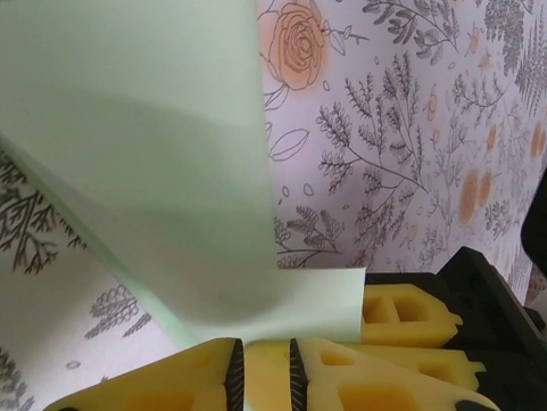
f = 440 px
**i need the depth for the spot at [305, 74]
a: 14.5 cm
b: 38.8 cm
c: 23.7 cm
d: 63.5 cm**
a

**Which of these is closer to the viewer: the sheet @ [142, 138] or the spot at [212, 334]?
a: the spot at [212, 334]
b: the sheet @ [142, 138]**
b

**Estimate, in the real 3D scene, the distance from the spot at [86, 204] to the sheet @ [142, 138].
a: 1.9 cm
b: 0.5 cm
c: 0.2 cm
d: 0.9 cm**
a

